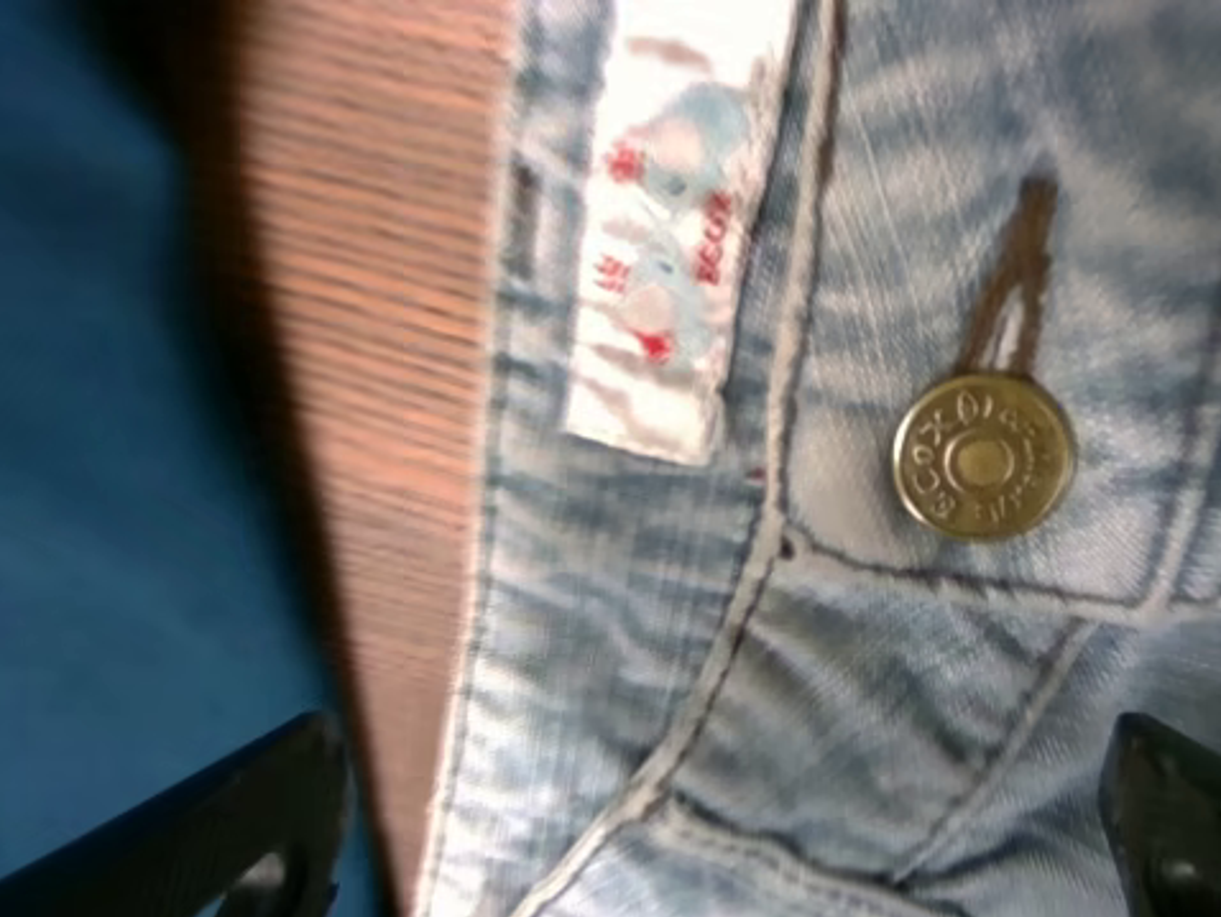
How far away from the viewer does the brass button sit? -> about 9.9cm
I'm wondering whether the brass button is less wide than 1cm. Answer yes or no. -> no
